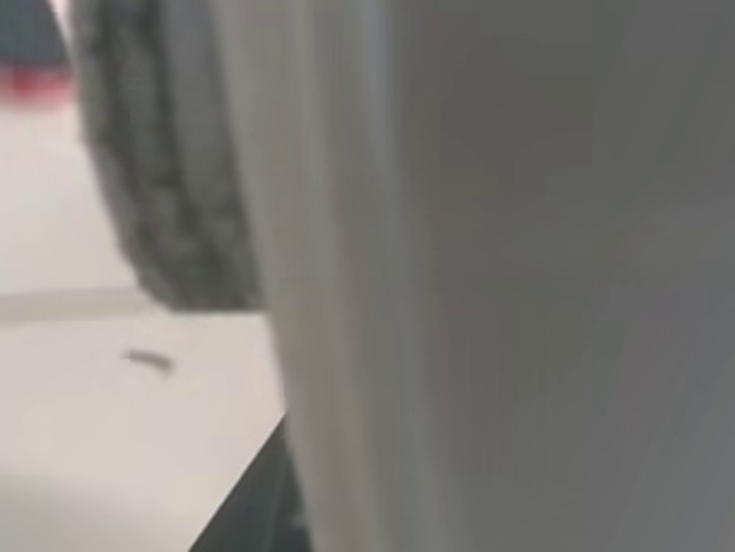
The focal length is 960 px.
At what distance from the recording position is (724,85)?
43 mm

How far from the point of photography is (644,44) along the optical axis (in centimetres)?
4.3

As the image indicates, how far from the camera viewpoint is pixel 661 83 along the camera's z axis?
43 millimetres

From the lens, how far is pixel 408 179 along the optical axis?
0.152 feet

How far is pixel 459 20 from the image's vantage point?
44 millimetres

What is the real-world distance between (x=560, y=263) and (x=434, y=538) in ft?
0.05

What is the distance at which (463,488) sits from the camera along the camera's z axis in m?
0.05

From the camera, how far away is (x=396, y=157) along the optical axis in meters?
0.05

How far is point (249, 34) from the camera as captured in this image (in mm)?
48

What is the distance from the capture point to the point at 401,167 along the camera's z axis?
0.152 ft

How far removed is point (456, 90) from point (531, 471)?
20 mm

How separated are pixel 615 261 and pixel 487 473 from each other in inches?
0.51

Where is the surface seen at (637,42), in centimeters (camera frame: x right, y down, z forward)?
(1.3, -1.1, 4.3)

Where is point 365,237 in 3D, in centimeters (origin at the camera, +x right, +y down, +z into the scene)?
(0.0, -0.2, 4.7)

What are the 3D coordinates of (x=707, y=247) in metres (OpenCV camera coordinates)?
(0.017, -0.001, 0.045)
